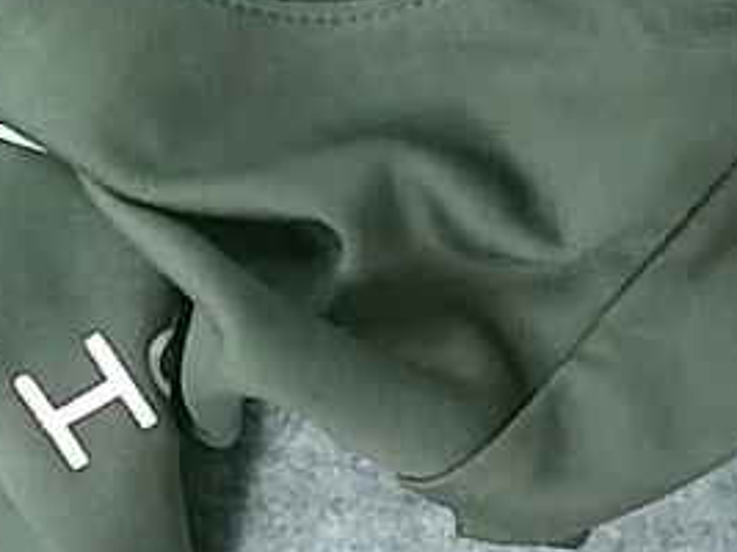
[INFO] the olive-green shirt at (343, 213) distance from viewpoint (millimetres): 205
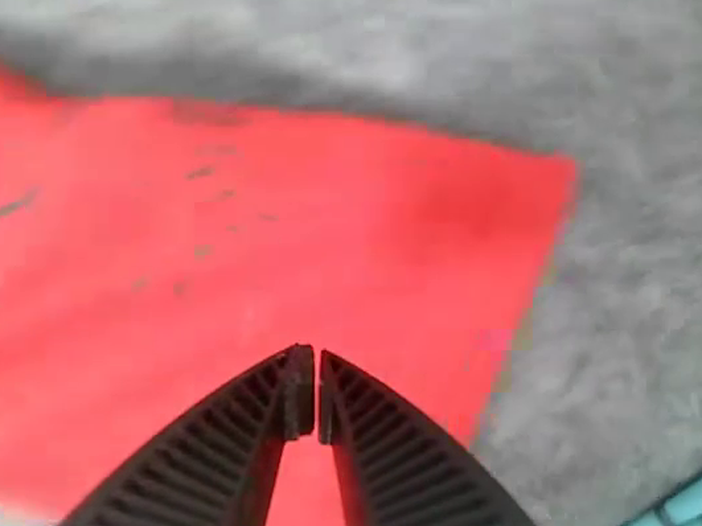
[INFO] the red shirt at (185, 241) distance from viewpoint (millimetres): 164
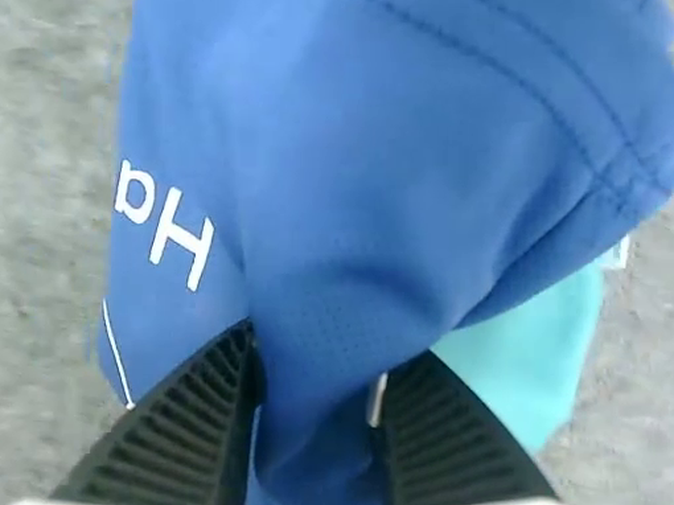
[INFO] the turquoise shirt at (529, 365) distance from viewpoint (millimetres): 236
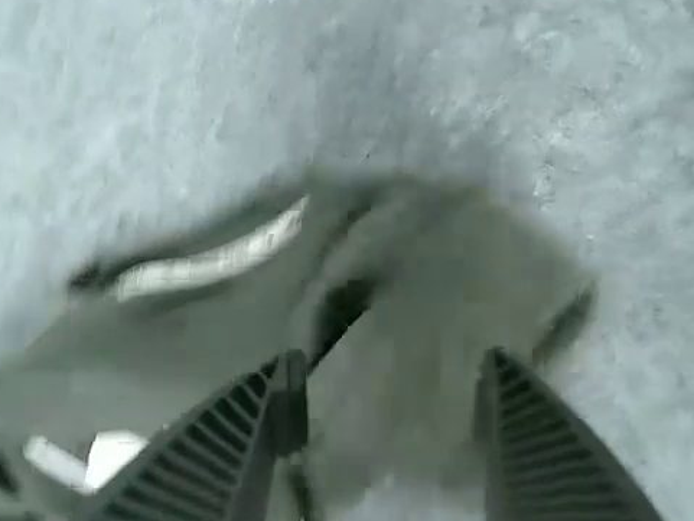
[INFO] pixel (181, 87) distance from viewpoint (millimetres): 291
